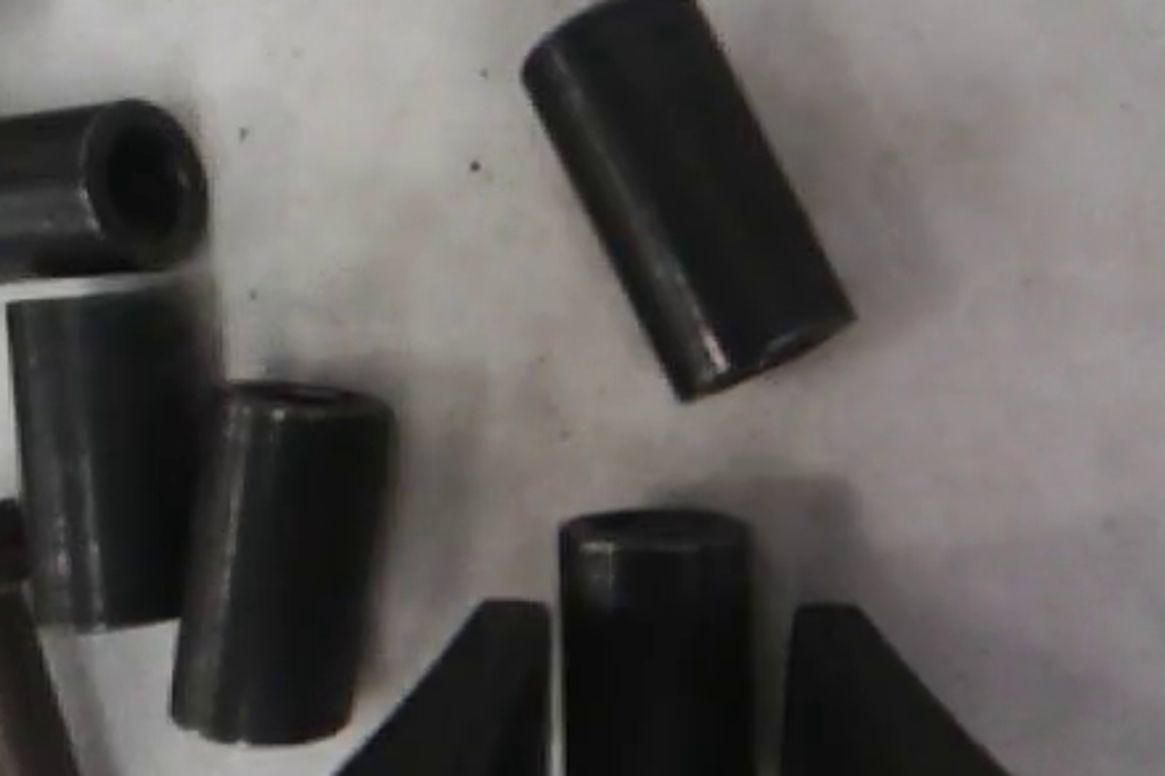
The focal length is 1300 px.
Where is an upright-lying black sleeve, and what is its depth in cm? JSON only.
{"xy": [655, 708], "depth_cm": 11.0}
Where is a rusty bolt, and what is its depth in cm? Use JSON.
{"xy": [6, 737], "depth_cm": 14.1}
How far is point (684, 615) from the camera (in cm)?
11.0
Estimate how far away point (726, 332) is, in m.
0.108
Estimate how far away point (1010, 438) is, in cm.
11.7
